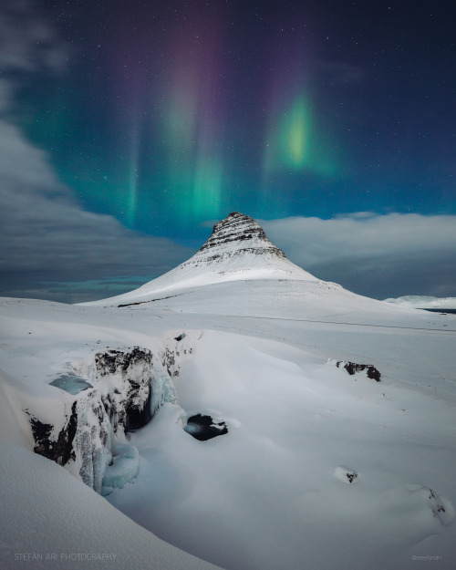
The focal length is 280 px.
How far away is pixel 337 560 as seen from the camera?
3922mm

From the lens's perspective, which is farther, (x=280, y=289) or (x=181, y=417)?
(x=280, y=289)

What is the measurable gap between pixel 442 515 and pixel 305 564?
2.58 meters

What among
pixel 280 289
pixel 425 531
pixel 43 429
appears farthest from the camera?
pixel 280 289

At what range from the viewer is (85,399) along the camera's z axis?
14.3 feet

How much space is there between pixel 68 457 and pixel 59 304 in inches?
549

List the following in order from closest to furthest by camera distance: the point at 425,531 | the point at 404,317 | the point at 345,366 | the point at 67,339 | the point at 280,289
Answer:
the point at 425,531 < the point at 67,339 < the point at 345,366 < the point at 404,317 < the point at 280,289

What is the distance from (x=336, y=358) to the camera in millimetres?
14898

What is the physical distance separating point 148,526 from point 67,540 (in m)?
2.62

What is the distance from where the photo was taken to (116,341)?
7.61 meters

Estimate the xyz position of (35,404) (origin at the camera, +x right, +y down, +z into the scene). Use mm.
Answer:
(-2518, 1559, 3666)

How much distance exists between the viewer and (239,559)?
3838 mm

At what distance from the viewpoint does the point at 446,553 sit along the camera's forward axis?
398 cm

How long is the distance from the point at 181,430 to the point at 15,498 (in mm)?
4891

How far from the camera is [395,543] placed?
13.8 ft

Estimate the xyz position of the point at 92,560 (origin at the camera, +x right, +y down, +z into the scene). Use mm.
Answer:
(-968, 1969, 2008)

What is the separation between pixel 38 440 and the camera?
3.45 meters

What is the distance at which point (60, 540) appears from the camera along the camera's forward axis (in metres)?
2.06

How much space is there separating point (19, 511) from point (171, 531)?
2.88 meters

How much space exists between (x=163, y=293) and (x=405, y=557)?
72.9 meters

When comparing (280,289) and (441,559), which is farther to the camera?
(280,289)

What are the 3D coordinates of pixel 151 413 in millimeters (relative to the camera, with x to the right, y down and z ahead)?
(-1927, 3255, 7109)

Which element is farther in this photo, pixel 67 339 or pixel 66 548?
pixel 67 339
